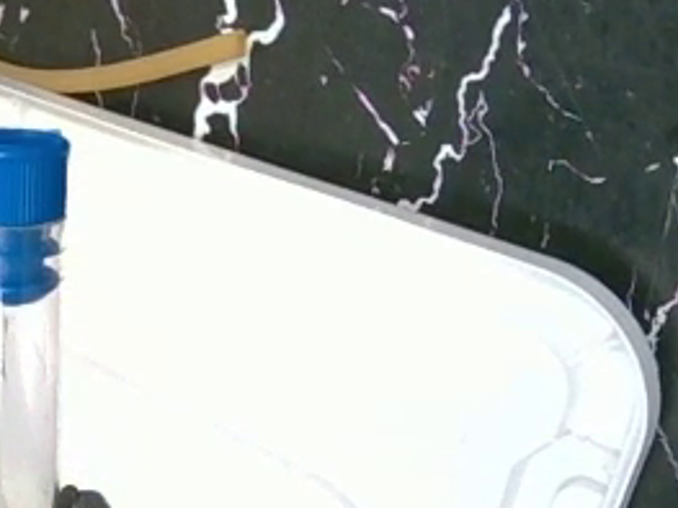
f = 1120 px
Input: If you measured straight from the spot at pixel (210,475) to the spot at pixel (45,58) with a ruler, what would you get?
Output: 0.146 metres
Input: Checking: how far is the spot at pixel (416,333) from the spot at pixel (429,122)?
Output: 0.054 metres
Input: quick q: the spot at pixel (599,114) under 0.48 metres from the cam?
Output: Yes
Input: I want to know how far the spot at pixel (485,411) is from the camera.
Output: 0.300 metres
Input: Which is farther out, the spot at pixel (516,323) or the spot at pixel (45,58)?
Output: The spot at pixel (45,58)
